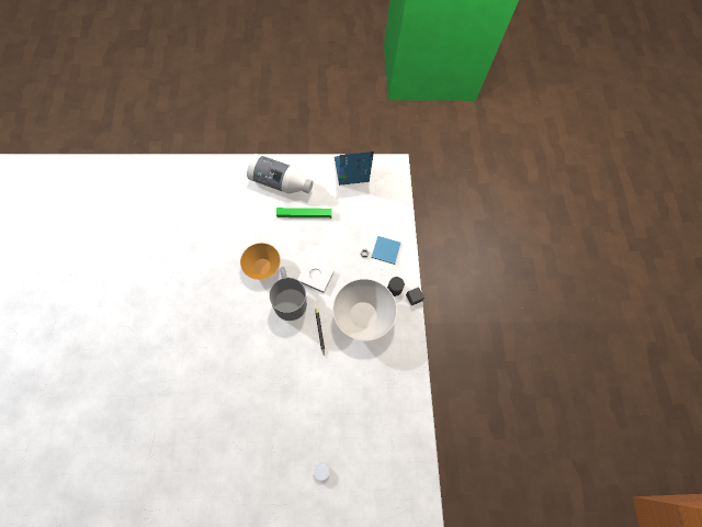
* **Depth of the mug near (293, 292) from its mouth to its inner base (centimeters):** 6.5 centimetres
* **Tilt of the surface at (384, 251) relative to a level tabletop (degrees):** 0 degrees
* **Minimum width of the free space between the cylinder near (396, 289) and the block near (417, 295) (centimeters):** 1.0 centimetres
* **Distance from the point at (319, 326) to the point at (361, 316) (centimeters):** 8.7 centimetres
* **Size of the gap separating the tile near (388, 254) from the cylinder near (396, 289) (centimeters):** 4.0 centimetres
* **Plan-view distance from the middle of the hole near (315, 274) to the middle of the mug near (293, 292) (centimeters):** 8.0 centimetres
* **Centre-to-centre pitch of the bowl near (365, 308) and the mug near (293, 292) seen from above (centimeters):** 15.0 centimetres
